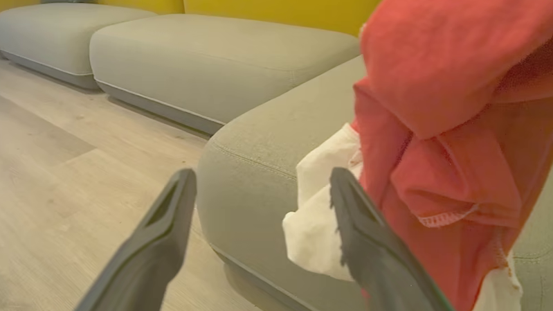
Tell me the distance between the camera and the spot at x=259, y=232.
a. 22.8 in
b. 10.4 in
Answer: a
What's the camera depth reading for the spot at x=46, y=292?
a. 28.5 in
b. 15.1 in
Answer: a
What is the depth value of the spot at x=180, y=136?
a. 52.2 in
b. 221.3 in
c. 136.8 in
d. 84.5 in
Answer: a
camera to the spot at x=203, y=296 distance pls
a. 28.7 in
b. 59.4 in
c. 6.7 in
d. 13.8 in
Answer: a
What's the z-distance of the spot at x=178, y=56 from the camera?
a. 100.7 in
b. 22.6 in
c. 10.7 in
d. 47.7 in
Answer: d
